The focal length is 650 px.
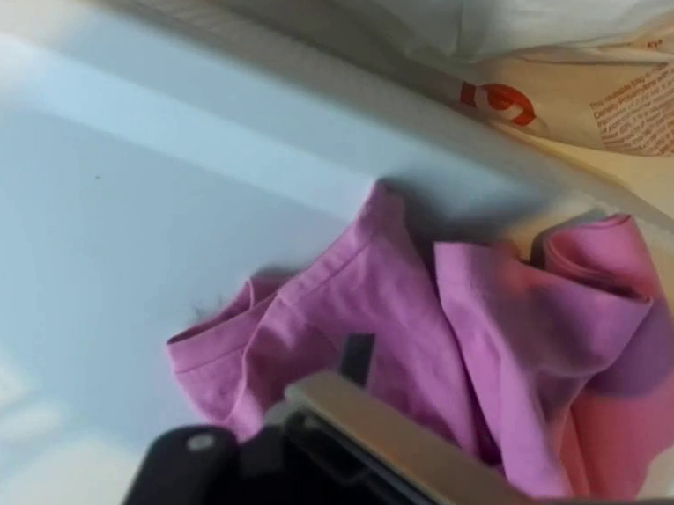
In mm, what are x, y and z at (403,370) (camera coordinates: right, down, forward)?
(25, 44, 237)

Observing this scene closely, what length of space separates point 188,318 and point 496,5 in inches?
7.22

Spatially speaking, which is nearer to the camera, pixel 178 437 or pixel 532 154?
pixel 178 437

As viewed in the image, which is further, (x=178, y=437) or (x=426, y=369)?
(x=426, y=369)

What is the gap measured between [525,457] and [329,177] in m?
0.12

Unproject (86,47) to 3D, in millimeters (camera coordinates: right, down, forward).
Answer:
(-76, -64, 215)

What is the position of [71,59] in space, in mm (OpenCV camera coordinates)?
(-81, -60, 216)

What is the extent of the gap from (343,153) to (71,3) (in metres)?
0.09

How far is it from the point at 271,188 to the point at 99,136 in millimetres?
58

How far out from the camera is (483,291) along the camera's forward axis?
0.21 metres

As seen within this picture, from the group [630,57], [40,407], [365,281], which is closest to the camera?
[365,281]

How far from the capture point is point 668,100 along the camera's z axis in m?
0.34

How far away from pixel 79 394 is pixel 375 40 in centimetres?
22.1

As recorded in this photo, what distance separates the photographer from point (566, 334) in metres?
0.21

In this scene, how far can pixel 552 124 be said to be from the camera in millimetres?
339

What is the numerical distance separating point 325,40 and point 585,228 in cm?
19.9

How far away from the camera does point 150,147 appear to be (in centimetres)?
23.0

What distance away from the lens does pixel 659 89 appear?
13.24 inches

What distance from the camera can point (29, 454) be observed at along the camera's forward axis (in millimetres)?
270

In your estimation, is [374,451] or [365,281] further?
[365,281]

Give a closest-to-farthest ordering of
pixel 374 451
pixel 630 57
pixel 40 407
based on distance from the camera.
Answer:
pixel 374 451 < pixel 40 407 < pixel 630 57

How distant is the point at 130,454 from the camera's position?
271 millimetres

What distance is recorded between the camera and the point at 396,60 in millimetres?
344
